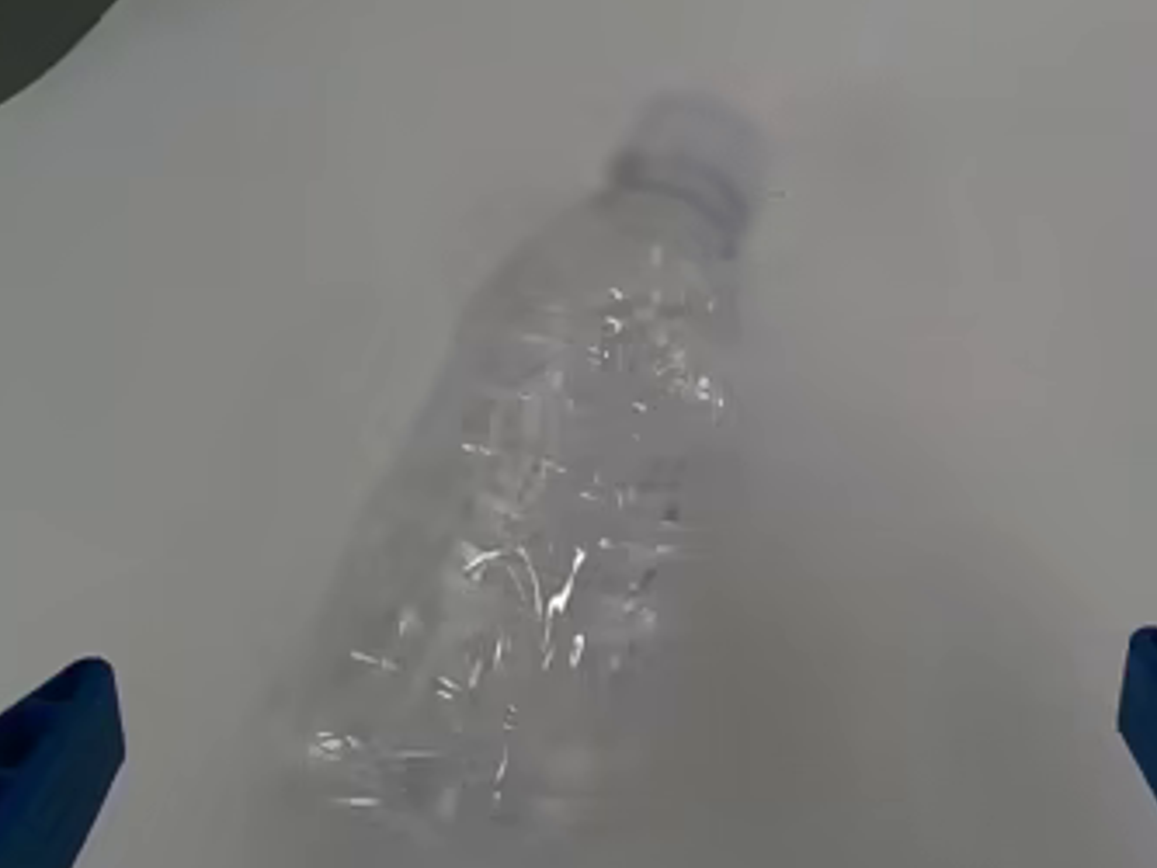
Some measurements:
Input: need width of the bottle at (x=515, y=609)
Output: approximately 2.7 inches
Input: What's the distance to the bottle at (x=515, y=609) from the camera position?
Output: approximately 11.3 inches
